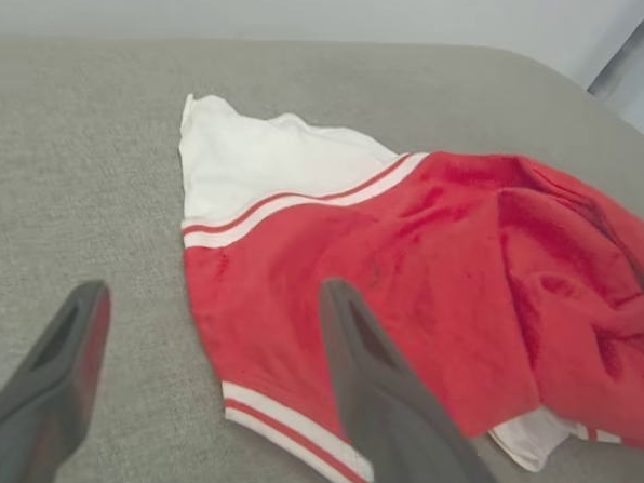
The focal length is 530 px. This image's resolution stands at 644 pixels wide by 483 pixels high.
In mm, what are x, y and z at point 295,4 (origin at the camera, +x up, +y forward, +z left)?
(294, 666, 35)

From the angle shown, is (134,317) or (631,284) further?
(631,284)

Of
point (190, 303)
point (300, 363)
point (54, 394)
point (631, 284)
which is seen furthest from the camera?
point (631, 284)

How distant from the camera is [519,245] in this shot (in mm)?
243

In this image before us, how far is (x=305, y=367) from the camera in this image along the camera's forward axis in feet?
0.663

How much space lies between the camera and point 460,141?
0.425 meters

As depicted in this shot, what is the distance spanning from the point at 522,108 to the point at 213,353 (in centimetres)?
41.6

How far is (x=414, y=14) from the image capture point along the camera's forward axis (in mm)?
783

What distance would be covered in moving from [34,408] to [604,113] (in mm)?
634

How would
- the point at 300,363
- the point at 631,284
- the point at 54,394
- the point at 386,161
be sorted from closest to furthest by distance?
the point at 54,394
the point at 300,363
the point at 631,284
the point at 386,161

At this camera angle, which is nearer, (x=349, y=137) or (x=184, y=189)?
(x=184, y=189)

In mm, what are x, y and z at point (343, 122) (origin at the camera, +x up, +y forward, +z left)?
(84, 387, -13)

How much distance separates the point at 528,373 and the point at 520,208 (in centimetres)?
7.4

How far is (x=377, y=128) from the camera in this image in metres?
0.395

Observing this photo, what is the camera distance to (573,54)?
42.15 inches

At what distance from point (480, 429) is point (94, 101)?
274mm

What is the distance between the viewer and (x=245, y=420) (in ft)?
0.636

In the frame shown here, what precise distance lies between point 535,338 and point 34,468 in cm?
19.6

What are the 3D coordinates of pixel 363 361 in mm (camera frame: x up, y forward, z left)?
(-19, 84, -6)

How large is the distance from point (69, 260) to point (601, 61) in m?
1.190

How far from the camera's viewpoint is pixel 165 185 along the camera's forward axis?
0.906 ft

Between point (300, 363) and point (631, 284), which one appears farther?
point (631, 284)

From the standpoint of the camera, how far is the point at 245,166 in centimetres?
29.1
